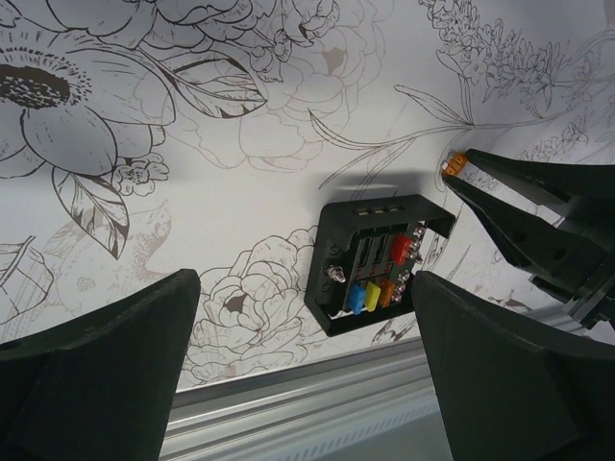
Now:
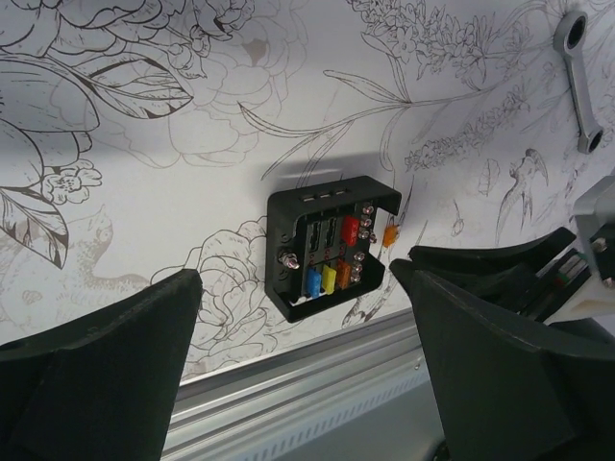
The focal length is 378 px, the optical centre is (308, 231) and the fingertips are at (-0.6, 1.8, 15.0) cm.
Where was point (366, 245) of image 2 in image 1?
[411, 265]
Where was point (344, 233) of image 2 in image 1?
[393, 251]
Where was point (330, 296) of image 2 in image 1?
[370, 313]
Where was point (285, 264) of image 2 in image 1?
[331, 277]
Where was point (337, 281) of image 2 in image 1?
[380, 299]
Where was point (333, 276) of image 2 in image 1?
[377, 293]
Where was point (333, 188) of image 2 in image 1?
[387, 204]
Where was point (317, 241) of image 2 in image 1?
[366, 257]
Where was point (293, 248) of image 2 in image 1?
[340, 261]
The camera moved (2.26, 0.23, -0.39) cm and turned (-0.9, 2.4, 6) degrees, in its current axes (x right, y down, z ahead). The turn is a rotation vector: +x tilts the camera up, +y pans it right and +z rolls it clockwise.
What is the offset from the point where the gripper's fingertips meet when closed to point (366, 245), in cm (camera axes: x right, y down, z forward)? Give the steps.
In image 1: (411, 265)
Lens distortion: small
Corrected for the turn = (411, 265) rotated by (0.9, -2.4, -6) degrees = (397, 249)
Disparity in x = 397 - 366 = 31 px
Pixels from centre = 397 - 308 = 89 px
Depth = (focal length * move right - pixels from centre * move ahead) / disparity = (378 * 2.26 - 89 * (-0.39)) / 31 = (854.28 - (-34.71)) / 31 = 888.99 / 31 = 28.7 cm
Right of the camera = (x - centre x) * depth / focal length = (366 - 308) * 28.7 / 378 = 4.4 cm
Down from the camera = (y - centre y) * depth / focal length = (245 - 231) * 28.7 / 378 = 1.1 cm
From the fingertips = (right, down, depth) - fingertips = (4.4, 1.1, 28.7) - (-0.6, 1.8, 15.0) = (5.0, -0.7, 13.7) cm
Between the fingers? no
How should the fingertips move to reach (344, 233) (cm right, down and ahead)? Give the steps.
In image 1: (393, 251)
Lens distortion: small
Corrected for the turn = (393, 251) rotated by (0.9, -2.4, -6) degrees = (378, 237)
Disparity in x = 378 - 344 = 34 px
Pixels from centre = 378 - 308 = 70 px
Depth = (focal length * move right - pixels from centre * move ahead) / disparity = (378 * 2.26 - 70 * (-0.39)) / 34 = (854.28 - (-27.3)) / 34 = 881.58 / 34 = 25.9 cm
Right of the camera = (x - centre x) * depth / focal length = (344 - 308) * 25.9 / 378 = 2.5 cm
Down from the camera = (y - centre y) * depth / focal length = (233 - 231) * 25.9 / 378 = 0.1 cm
From the fingertips = (right, down, depth) - fingertips = (2.5, 0.1, 25.9) - (-0.6, 1.8, 15.0) = (3.1, -1.7, 10.9) cm
Between the fingers? no
